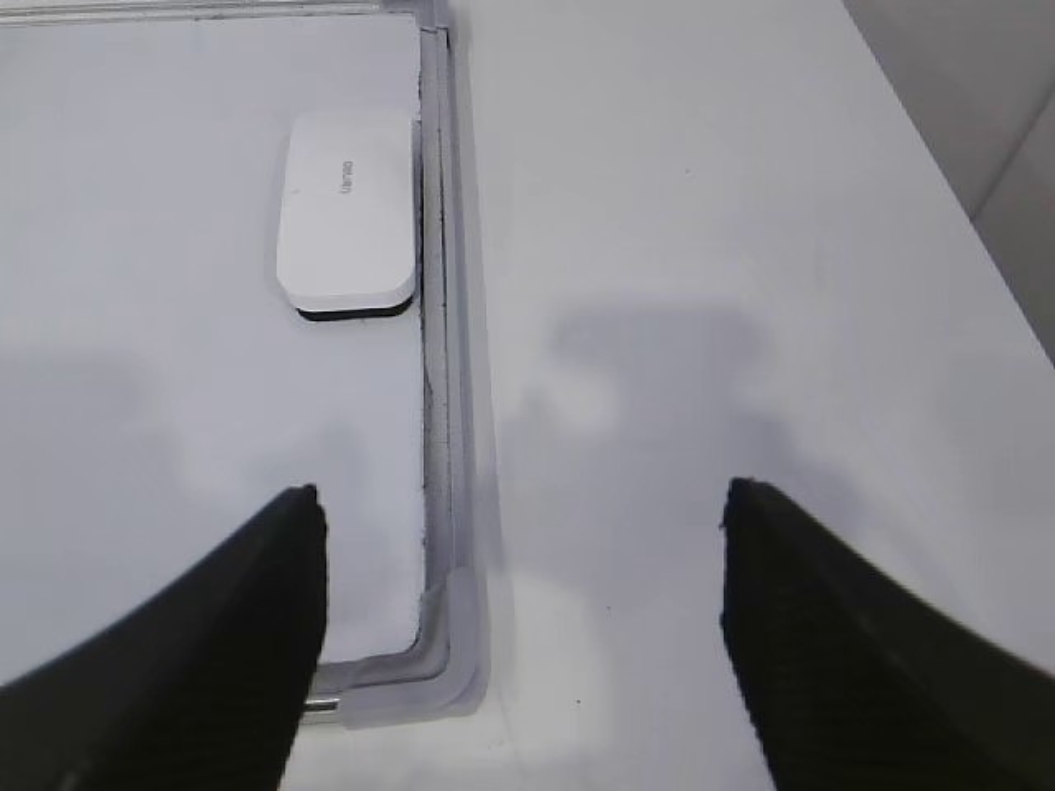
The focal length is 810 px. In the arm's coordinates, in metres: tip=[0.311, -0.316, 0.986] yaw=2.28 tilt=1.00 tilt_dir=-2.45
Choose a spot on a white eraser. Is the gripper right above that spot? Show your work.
White eraser: at (346, 226)
Where the gripper would land: (501, 727)
Gap right in the picture ≈ -0.072 m
Gap up in the picture ≈ 0.212 m
Picture right, in the arm's axes = (cos(yaw), sin(yaw)) = (cos(2.28), sin(2.28)) = (-0.651, 0.759)
Picture up, in the arm's axes = (-sin(yaw), cos(yaw)) = (-0.759, -0.651)
Move = gap right × picture right + gap up × picture up = -0.072 × (-0.651, 0.759) + 0.212 × (-0.759, -0.651) = (-0.114, -0.193) m
Target = tip + move = (0.311, -0.316) + (-0.114, -0.193) = (0.197, -0.509) m
Distance to move = √((-0.114)² + (-0.193)²) = 0.224 m
Lined up (within 0.02 m)? 0.224 ≥ 0.02, so no
